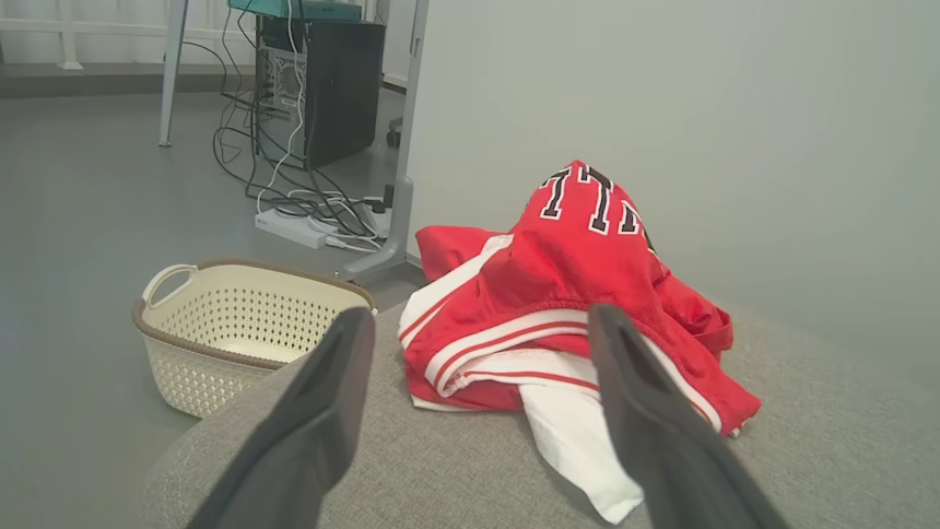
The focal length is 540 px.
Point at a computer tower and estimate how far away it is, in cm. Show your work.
Pixel: (337, 56)
Endpoints: (315, 167), (322, 20)
Span in pixels = √((322 − 315)² + (167 − 20)²) = 147 px
True span ≈ 42.5 cm
Distance = focal length × true span ÷ span in pixels = 540 × 42.5 ÷ 147 = 156.1 cm
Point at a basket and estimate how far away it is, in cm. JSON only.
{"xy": [244, 318], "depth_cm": 87.0}
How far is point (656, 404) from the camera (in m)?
0.076
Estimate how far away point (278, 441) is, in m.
0.073
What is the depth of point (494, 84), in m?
0.901
